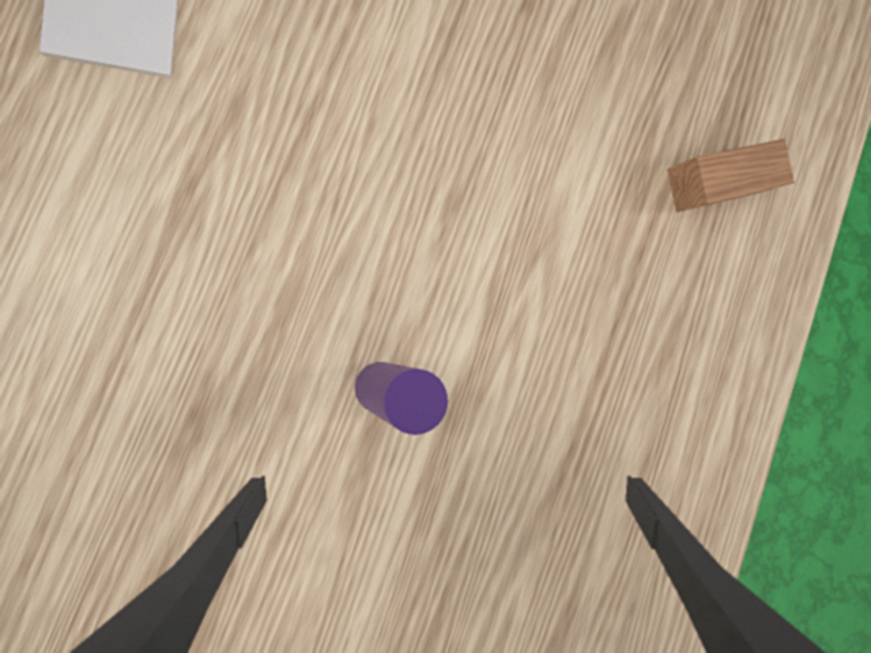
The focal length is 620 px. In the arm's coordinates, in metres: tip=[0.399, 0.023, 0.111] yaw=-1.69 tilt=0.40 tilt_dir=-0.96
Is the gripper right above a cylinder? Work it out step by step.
Cylinder: pixel (402, 396)
Spot straight below the gripper: (342, 407)
Gap right in the image: about 0.015 m
Gap up in the image: about 0.014 m
Image right, in the arm's axes = (cos(yaw), sin(yaw)) = (cos(-1.69), sin(-1.69)) = (-0.119, -0.993)
Image up, in the arm's axes = (-sin(yaw), cos(yaw)) = (0.993, -0.119)
Move = gap right * image right + gap up * image up = 0.015 * (-0.119, -0.993) + 0.014 * (0.993, -0.119) = (0.012, -0.017) m
Goal = tip + move = (0.399, 0.023) + (0.012, -0.017) = (0.411, 0.006) m
Length of the move = sqrt(0.012^2 + (-0.017)^2) = 0.021 m
Lined up (within 0.02 m)? 0.021 >= 0.02, so no
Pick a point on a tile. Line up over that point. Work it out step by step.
Tile: pixel (112, 33)
Spot straight below the gripper: (342, 407)
Gap right in the image: about -0.117 m
Gap up in the image: about 0.195 m
Image right, in the arm's axes = (cos(yaw), sin(yaw)) = (cos(-1.69), sin(-1.69)) = (-0.119, -0.993)
Image up, in the arm's axes = (-sin(yaw), cos(yaw)) = (0.993, -0.119)
Move = gap right * image right + gap up * image up = -0.117 * (-0.119, -0.993) + 0.195 * (0.993, -0.119) = (0.208, 0.093) m
Goal = tip + move = (0.399, 0.023) + (0.208, 0.093) = (0.607, 0.116) m
Length of the move = sqrt(0.208^2 + 0.093^2) = 0.228 m
Lined up before moving (within 0.02 m)? 0.228 >= 0.02, so no
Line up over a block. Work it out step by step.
Block: pixel (730, 174)
Spot straight below the gripper: (342, 407)
Gap right in the image: about 0.241 m
Gap up in the image: about 0.141 m
Image right, in the arm's axes = (cos(yaw), sin(yaw)) = (cos(-1.69), sin(-1.69)) = (-0.119, -0.993)
Image up, in the arm's axes = (-sin(yaw), cos(yaw)) = (0.993, -0.119)
Move = gap right * image right + gap up * image up = 0.241 * (-0.119, -0.993) + 0.141 * (0.993, -0.119) = (0.111, -0.256) m
Goal = tip + move = (0.399, 0.023) + (0.111, -0.256) = (0.510, -0.233) m
Length of the move = sqrt(0.111^2 + (-0.256)^2) = 0.279 m
Lined up before moving (within 0.02 m)? 0.279 >= 0.02, so no
